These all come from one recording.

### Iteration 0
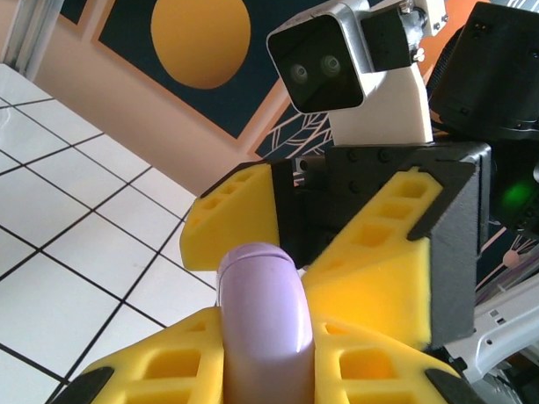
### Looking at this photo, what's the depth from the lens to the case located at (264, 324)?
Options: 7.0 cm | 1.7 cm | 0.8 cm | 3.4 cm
7.0 cm


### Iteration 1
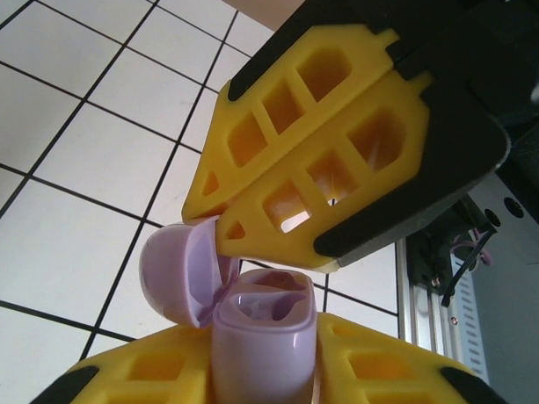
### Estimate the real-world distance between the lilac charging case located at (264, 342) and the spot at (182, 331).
2.7 cm

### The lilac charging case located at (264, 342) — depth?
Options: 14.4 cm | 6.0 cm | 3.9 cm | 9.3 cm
6.0 cm

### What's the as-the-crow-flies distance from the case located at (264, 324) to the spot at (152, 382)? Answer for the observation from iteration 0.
2.3 cm


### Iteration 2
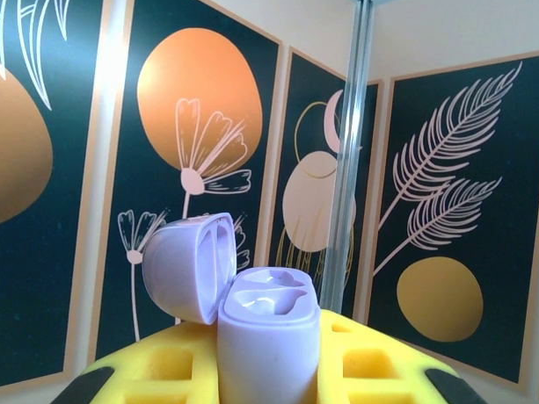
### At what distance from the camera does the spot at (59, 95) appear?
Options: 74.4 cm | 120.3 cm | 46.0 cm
46.0 cm

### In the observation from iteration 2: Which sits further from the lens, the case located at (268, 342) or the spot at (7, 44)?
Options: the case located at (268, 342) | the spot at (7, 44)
the spot at (7, 44)

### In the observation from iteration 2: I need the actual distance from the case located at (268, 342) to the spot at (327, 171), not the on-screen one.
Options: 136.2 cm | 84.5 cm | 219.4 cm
84.5 cm


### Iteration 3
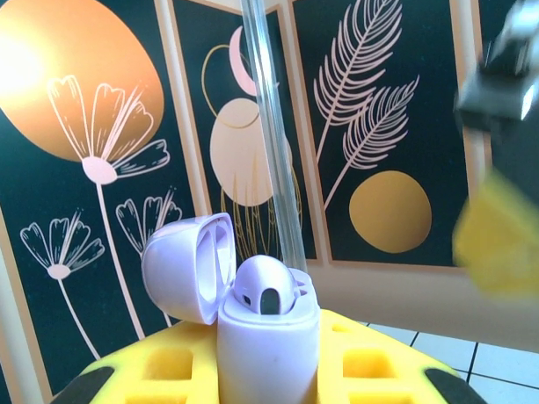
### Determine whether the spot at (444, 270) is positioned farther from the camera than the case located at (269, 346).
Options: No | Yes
Yes

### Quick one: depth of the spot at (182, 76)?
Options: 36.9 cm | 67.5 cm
67.5 cm

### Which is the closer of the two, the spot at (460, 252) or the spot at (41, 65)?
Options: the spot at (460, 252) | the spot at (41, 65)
the spot at (460, 252)

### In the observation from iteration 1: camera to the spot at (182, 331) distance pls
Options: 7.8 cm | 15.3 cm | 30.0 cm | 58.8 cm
7.8 cm

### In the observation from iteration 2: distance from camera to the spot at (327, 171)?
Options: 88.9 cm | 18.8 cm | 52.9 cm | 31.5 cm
88.9 cm


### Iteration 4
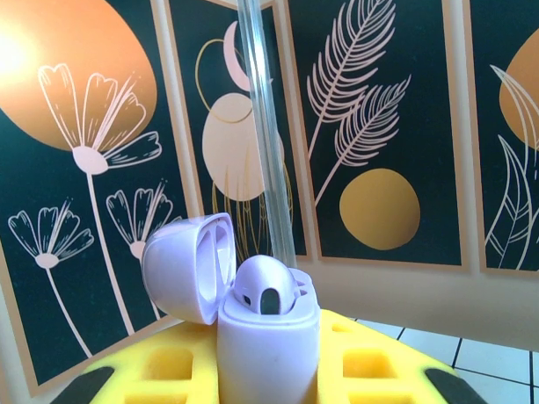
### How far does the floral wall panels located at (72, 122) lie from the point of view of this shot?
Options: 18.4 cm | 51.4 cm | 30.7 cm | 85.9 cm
51.4 cm

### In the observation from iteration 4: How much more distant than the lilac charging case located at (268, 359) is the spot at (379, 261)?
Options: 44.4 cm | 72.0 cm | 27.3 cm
72.0 cm

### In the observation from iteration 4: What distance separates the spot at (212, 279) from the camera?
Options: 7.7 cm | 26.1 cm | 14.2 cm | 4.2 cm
7.7 cm

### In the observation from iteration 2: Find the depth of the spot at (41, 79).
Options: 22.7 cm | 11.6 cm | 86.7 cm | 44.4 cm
44.4 cm

